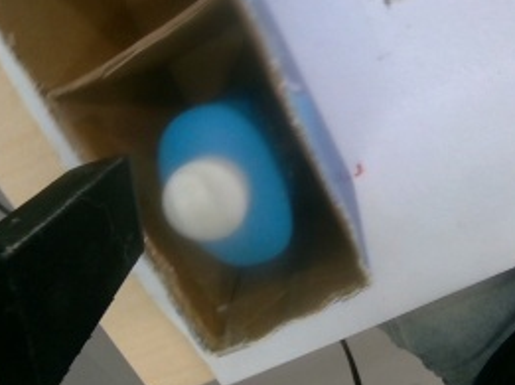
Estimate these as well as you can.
- length the blue bottle at (225, 208) please
(Unit: cm) Roughly is fine.
- about 8 cm
- Find the distance between the blue bottle at (225, 208) and the camera. (Unit: cm) Roughly is fine.
- about 16 cm
